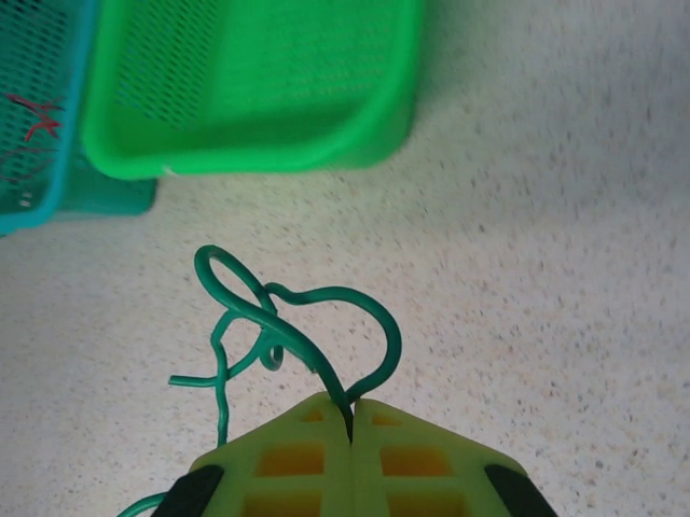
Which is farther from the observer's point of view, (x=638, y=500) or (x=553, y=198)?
(x=553, y=198)

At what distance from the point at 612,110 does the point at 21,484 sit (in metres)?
0.615

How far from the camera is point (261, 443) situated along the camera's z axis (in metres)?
0.071

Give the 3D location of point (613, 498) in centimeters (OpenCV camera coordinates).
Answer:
(13.7, 12.1, 21.4)

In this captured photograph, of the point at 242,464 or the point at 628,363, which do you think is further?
the point at 628,363

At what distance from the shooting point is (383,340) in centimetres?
28.3

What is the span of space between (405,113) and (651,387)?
8.37 inches

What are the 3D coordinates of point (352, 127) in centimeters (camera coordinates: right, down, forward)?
(0.3, -6.6, 20.7)

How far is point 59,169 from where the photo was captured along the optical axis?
30.2 centimetres

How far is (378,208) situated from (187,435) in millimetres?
242

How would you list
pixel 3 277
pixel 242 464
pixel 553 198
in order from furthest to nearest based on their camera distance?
pixel 3 277, pixel 553 198, pixel 242 464

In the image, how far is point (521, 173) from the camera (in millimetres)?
261

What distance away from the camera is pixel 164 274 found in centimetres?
38.9

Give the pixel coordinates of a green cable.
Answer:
[323,323]

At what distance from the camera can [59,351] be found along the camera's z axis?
441 millimetres

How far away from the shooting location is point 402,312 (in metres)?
0.281

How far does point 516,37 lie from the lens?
0.277 m

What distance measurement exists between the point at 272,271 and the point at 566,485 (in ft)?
0.776

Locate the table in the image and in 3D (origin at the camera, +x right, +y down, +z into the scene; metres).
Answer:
(560, 269), at (0.123, 0.004, 0.243)
